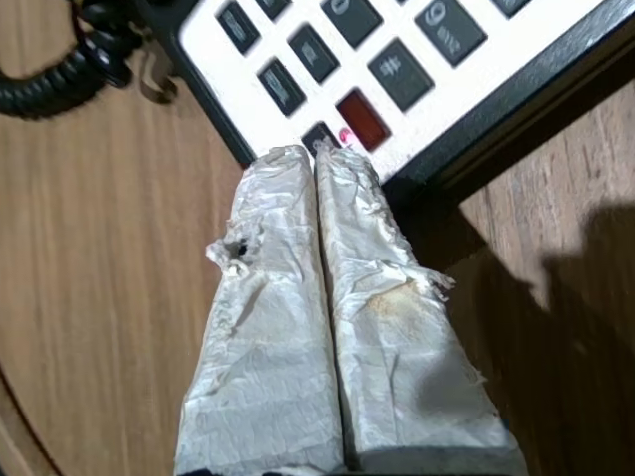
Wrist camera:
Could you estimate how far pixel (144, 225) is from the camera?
About 9.1 in.

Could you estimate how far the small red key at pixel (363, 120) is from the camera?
About 6.2 in.

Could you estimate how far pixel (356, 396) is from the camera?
About 3.1 in.

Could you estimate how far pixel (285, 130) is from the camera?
About 6.7 in.

